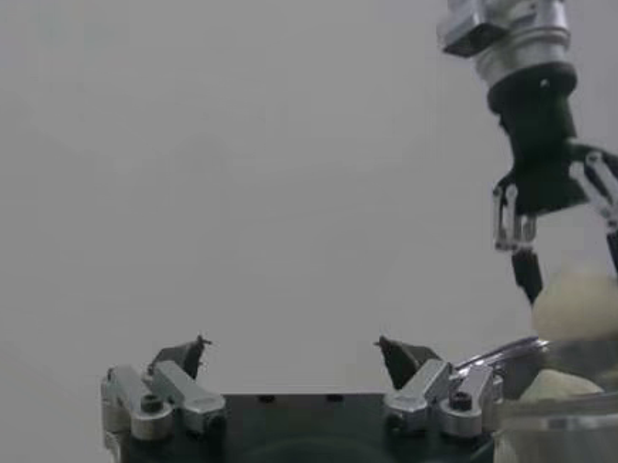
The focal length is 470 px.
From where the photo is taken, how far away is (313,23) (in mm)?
715

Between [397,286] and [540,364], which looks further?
[397,286]

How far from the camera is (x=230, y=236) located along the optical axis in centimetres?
63.6

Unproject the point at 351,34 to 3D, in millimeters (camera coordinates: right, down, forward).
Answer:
(64, -301, 729)

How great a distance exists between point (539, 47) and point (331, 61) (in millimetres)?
374

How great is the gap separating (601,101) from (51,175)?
0.876 meters

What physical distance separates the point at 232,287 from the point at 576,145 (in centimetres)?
42.2

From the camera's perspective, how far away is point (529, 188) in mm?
396

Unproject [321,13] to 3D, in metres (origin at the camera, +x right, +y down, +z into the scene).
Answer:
(0.018, -0.332, 0.721)

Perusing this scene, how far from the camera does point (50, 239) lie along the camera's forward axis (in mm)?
570

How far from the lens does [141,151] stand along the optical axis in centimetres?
61.5

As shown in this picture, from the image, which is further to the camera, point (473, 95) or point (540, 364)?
point (473, 95)

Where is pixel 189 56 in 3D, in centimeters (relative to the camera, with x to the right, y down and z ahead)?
(-17.0, -24.9, 65.4)

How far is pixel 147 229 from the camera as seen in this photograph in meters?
0.605

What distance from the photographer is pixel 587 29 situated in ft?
2.788

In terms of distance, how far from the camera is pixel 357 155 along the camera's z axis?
70.7 centimetres

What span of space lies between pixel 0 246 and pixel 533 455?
23.48 inches

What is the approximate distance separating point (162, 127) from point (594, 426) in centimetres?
56.6

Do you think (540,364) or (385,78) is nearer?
(540,364)

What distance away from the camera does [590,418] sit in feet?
0.879

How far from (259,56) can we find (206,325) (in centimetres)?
39.3
